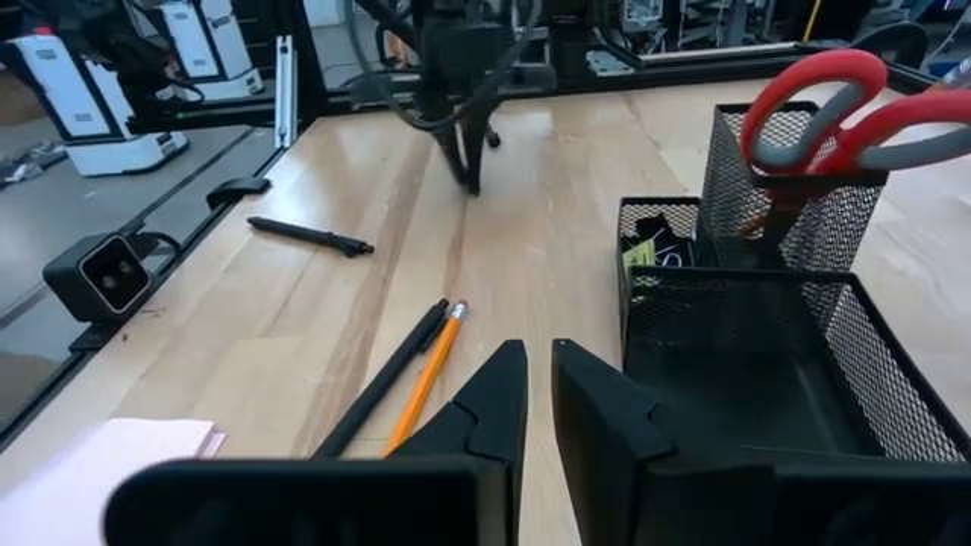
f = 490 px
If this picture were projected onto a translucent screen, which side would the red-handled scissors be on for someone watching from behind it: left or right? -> Left.
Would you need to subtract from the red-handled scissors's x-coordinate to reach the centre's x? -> Yes.
